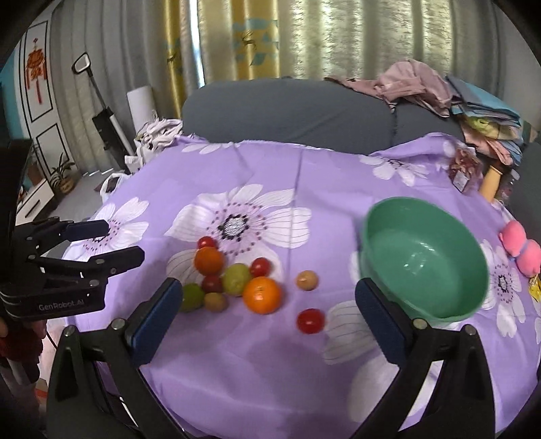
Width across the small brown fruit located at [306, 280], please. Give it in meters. 0.030 m
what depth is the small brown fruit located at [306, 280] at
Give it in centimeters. 24.5 cm
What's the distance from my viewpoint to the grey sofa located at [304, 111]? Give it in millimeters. 577 mm
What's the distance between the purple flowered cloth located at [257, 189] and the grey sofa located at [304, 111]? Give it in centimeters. 35.5 cm
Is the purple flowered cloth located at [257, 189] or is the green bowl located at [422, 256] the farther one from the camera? The purple flowered cloth
